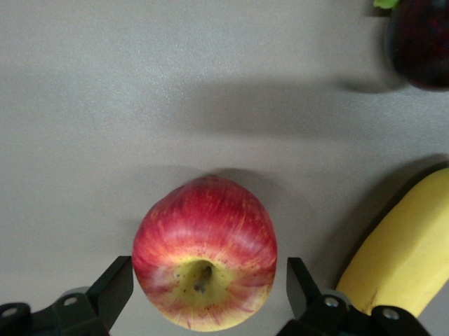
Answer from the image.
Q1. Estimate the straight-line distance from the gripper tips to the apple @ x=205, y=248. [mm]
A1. 58

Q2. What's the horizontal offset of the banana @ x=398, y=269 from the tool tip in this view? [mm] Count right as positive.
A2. 101

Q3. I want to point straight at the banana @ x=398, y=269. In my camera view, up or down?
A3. up

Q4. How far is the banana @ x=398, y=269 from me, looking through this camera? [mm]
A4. 142

